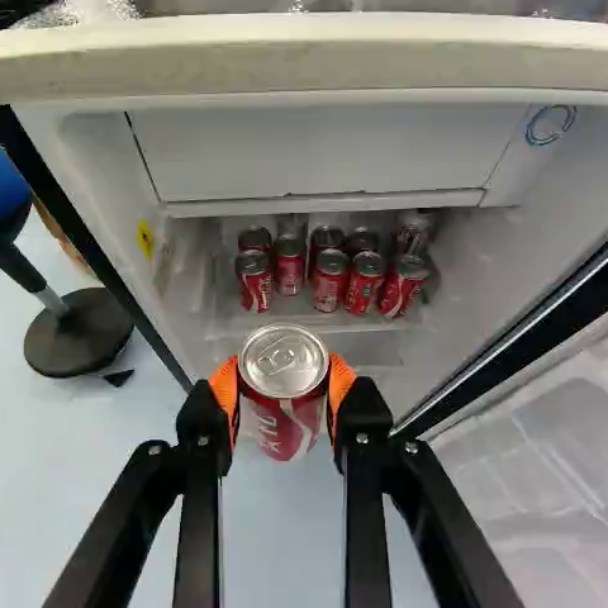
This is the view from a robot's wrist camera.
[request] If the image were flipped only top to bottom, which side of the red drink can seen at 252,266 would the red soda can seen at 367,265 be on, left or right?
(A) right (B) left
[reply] (A) right
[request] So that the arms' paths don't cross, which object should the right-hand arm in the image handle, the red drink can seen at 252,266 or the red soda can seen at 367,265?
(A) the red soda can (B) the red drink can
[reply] (A) the red soda can
